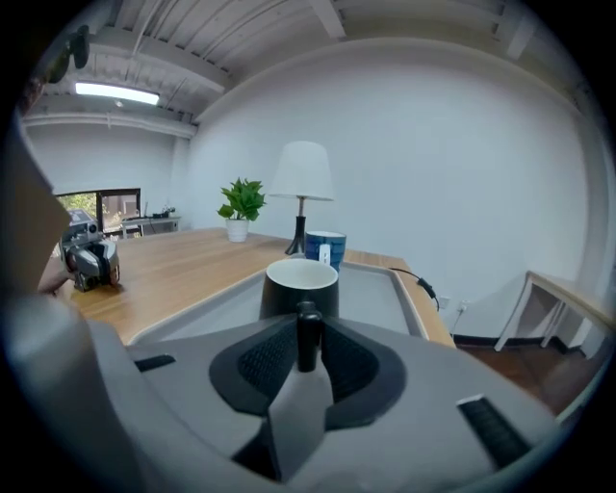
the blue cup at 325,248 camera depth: 22.9 centimetres
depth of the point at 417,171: 80.9 centimetres
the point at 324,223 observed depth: 117.1 centimetres
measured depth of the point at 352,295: 24.0 centimetres
